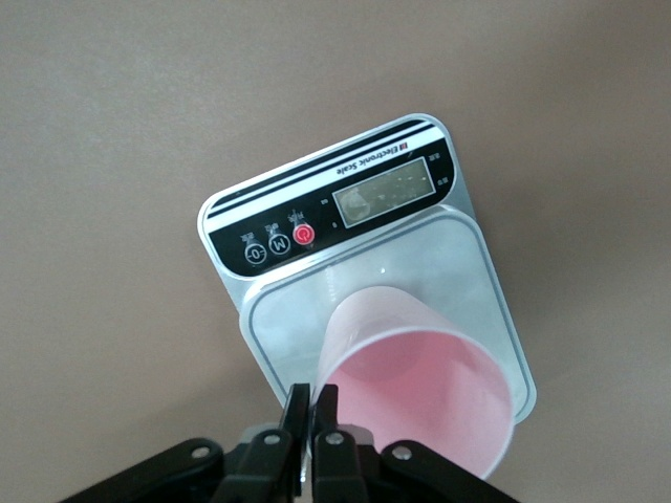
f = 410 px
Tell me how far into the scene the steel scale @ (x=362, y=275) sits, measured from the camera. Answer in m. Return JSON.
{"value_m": 0.235}

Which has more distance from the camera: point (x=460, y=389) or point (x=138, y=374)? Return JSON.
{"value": "point (x=138, y=374)"}

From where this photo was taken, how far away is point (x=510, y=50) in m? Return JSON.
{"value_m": 0.241}

